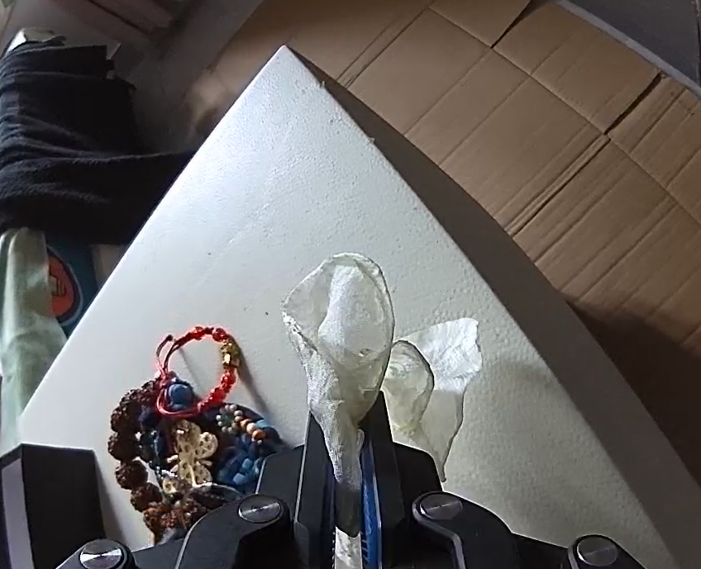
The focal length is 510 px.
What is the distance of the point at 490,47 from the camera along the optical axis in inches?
27.99

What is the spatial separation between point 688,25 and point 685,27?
0.01m

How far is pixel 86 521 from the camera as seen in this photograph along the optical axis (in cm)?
28.8

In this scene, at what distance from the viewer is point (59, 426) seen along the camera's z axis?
0.36 metres

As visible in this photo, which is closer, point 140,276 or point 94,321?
point 140,276

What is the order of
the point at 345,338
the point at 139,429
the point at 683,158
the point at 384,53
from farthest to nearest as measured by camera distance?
the point at 384,53, the point at 683,158, the point at 139,429, the point at 345,338

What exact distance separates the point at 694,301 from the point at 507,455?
1.524ft

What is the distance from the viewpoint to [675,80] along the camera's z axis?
52.5 cm

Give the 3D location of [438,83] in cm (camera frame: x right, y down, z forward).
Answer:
(14.0, -31.7, 75.7)

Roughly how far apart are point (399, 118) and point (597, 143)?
12.82 inches

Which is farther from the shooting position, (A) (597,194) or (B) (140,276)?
(A) (597,194)

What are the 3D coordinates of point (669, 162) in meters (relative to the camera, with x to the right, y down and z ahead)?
(0.389, -0.147, 0.521)

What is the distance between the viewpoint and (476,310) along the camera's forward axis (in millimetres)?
174

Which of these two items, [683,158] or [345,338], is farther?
[683,158]

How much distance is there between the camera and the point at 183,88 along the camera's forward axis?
4.117 feet

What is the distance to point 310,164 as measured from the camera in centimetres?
24.3

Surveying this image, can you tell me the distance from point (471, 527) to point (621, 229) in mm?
574

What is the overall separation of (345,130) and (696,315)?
46.8 cm

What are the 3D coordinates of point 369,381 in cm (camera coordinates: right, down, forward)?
(0.4, 2.0, 10.1)

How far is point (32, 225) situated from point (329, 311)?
0.74 meters

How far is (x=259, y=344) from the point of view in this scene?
24.0cm

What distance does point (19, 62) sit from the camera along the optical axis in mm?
921

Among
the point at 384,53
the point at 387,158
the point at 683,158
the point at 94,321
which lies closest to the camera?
the point at 387,158
